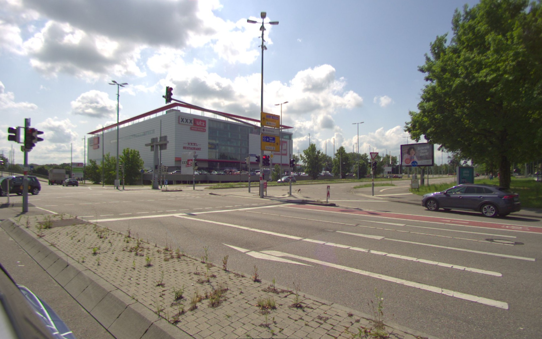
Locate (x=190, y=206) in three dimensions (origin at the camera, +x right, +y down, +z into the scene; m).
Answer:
(-3.92, 1.91, 14.60)

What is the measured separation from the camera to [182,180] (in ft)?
197

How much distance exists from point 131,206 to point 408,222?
12.5 m

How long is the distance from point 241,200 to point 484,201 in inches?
520

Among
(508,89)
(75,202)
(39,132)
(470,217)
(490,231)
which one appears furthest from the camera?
(508,89)

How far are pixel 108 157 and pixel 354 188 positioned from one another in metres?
61.6

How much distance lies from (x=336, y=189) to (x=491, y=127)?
53.7 ft

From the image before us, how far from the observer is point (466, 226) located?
967cm

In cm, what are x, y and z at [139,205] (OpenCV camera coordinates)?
(-662, 187, 1469)

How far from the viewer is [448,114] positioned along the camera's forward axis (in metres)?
19.5

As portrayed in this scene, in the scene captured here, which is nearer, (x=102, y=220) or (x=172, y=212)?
(x=102, y=220)

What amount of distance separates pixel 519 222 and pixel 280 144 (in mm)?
14651

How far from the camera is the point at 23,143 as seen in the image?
1084 cm

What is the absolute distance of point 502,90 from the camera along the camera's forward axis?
1743 centimetres

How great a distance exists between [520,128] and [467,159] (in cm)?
2978

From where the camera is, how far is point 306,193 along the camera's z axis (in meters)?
27.3

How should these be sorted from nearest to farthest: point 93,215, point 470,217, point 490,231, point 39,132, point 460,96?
point 490,231 → point 93,215 → point 39,132 → point 470,217 → point 460,96

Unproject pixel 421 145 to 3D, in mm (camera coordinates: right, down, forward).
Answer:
(18959, -2699, 34424)

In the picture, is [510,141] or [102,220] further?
[510,141]

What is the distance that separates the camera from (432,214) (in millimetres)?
13301

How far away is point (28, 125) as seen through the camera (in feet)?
34.7

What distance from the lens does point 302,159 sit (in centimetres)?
7987

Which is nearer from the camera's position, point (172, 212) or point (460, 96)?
point (172, 212)
